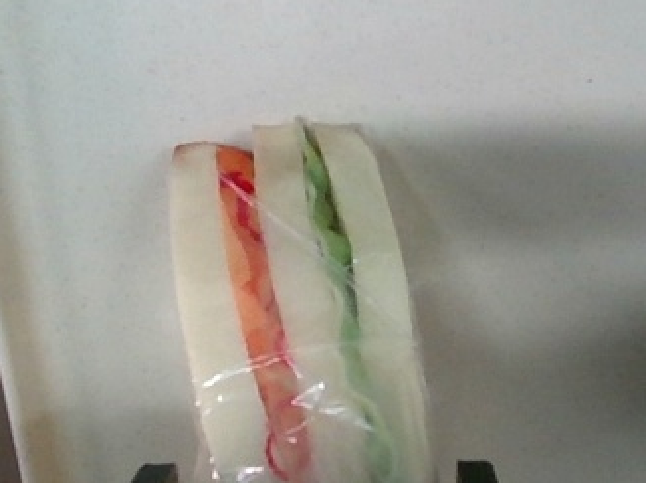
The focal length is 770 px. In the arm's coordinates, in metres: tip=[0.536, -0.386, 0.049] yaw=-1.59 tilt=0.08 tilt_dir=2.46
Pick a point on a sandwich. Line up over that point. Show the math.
Sandwich: pixel (300, 363)
Going straight down, the gripper lands at: (309, 458)
Gap right in the picture ~ 0.001 m
Gap up in the picture ~ 0.030 m
Picture right, in the arm's axes = (cos(yaw), sin(yaw)) = (cos(-1.59), sin(-1.59)) = (-0.019, -1.000)
Picture up, in the arm's axes = (-sin(yaw), cos(yaw)) = (1.000, -0.019)
Move = gap right * picture right + gap up * picture up = 0.001 * (-0.019, -1.000) + 0.030 * (1.000, -0.019) = (0.030, -0.002) m
Goal = tip + move = (0.536, -0.386) + (0.030, -0.002) = (0.566, -0.388) m
Length of the move = sqrt(0.030**2 + (-0.002)**2) = 0.030 m
Already lined up (within 0.02 m)? 0.030 >= 0.02, so no
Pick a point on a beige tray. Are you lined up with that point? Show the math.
Beige tray: pixel (617, 24)
Going straight down, the gripper lands at: (309, 458)
Gap right in the picture ~ 0.070 m
Gap up in the picture ~ 0.089 m
Picture right, in the arm's axes = (cos(yaw), sin(yaw)) = (cos(-1.59), sin(-1.59)) = (-0.019, -1.000)
Picture up, in the arm's axes = (-sin(yaw), cos(yaw)) = (1.000, -0.019)
Move = gap right * picture right + gap up * picture up = 0.070 * (-0.019, -1.000) + 0.089 * (1.000, -0.019) = (0.088, -0.072) m
Goal = tip + move = (0.536, -0.386) + (0.088, -0.072) = (0.624, -0.458) m
Length of the move = sqrt(0.088**2 + (-0.072)**2) = 0.114 m
Lined up (within 0.02 m)? 0.114 >= 0.02, so no
